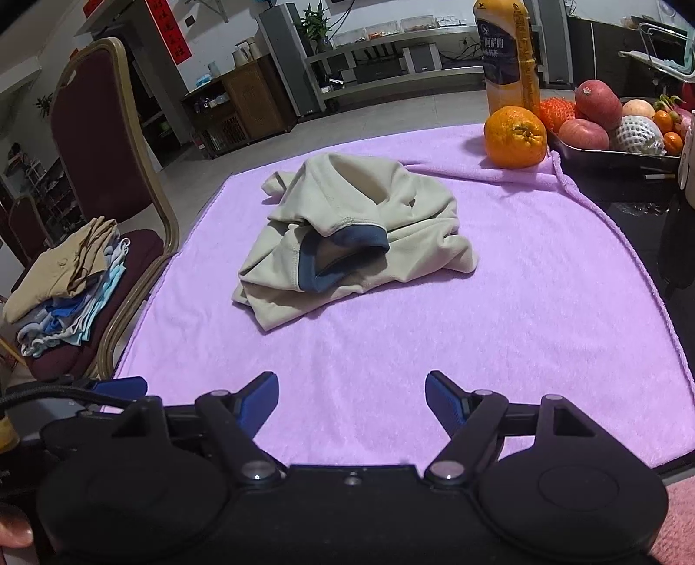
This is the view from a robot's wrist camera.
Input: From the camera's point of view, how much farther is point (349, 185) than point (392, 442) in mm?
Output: 88 mm
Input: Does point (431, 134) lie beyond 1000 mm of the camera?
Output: no
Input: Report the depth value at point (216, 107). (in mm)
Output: 2037 mm
